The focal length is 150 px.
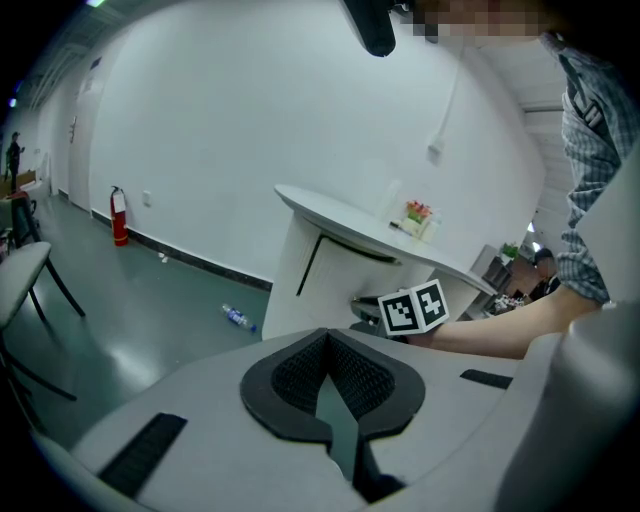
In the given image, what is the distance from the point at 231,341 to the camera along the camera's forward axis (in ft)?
2.208

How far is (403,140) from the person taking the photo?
674 mm

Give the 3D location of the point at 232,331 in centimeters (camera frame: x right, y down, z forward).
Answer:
(-49.9, 42.2, 72.5)

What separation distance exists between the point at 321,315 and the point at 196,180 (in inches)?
40.15

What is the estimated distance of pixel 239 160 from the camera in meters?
0.687

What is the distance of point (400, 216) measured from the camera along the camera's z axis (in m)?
0.860

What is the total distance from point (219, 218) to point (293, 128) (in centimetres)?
67.0

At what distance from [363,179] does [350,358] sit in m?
0.867

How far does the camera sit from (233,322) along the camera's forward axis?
0.771 metres

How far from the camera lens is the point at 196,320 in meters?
0.664

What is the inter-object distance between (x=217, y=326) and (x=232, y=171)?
34.17 inches

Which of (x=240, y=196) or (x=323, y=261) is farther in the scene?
(x=240, y=196)

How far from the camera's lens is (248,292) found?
1.011 metres

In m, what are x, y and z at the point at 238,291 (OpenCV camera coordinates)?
(-0.588, 0.251, 0.977)

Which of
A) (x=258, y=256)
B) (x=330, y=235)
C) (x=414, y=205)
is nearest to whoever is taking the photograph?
(x=330, y=235)

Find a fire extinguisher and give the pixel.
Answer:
(120,216)

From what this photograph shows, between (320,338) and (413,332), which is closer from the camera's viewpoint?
(320,338)

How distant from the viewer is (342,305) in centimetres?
41.1
